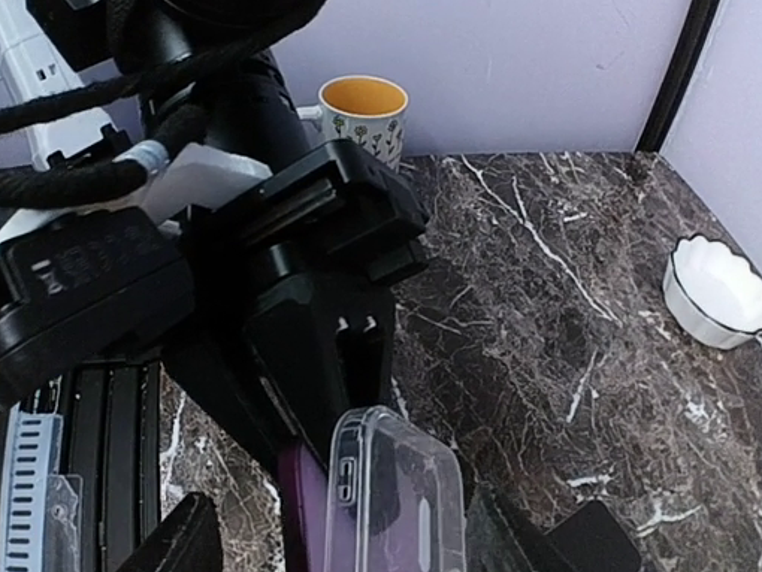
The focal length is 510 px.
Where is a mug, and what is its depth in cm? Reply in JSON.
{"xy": [368, 121], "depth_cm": 45.3}
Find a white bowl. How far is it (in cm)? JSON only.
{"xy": [717, 297], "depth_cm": 46.7}
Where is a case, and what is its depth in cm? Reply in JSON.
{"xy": [395, 554], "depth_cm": 11.4}
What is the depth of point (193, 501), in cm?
8.6
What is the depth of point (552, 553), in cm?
6.7
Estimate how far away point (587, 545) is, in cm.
29.7
